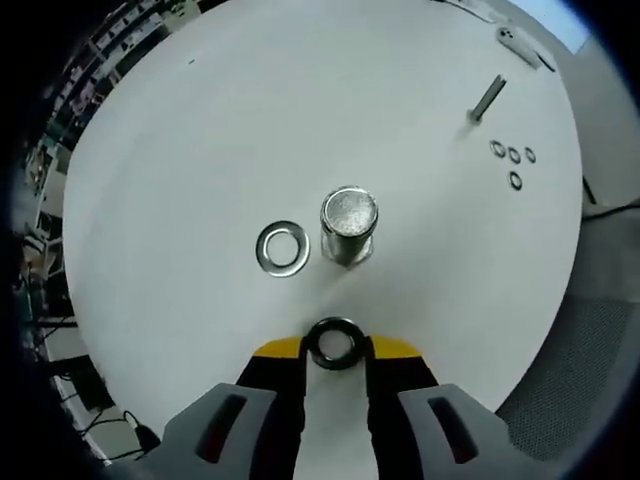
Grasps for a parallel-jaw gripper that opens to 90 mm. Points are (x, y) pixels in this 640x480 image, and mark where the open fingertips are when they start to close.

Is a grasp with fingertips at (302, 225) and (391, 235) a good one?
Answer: Yes

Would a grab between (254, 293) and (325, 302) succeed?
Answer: No

